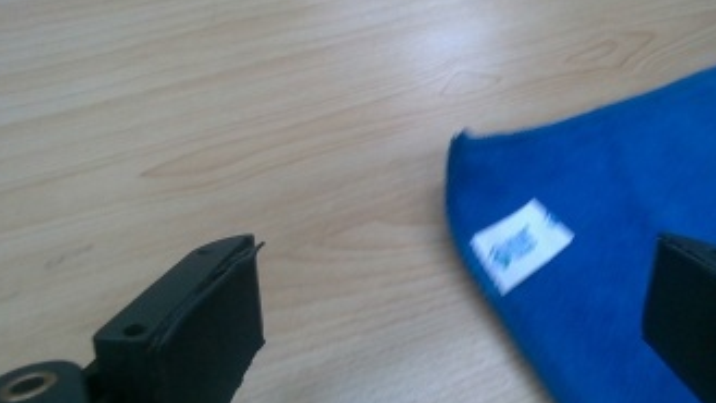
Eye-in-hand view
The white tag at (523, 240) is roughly 2.2 centimetres across.
